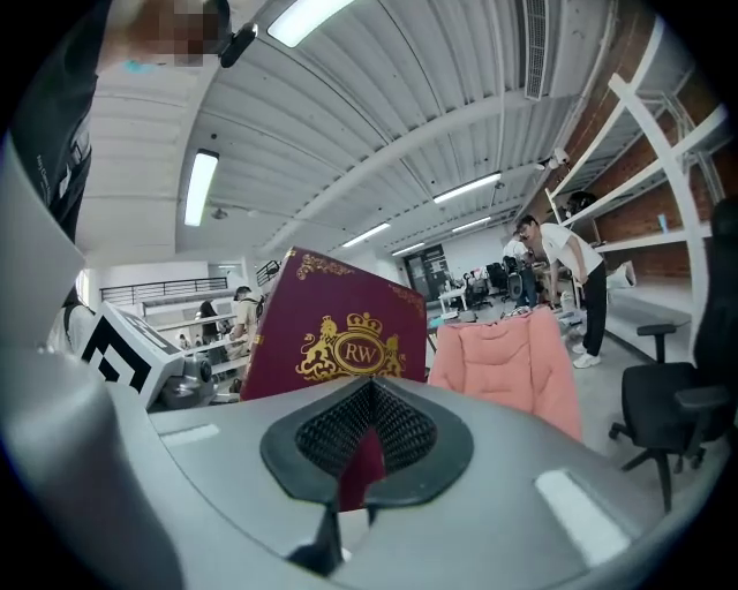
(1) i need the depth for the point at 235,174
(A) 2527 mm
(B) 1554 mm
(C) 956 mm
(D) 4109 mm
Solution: B
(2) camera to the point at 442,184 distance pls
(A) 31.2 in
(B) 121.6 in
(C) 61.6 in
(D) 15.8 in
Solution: B
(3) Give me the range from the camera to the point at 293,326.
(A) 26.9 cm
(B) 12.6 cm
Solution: B
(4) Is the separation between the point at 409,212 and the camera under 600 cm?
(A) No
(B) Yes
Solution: B
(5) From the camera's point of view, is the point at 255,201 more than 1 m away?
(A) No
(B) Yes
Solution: B
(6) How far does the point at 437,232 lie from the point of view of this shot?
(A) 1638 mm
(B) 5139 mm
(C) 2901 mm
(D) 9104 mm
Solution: B
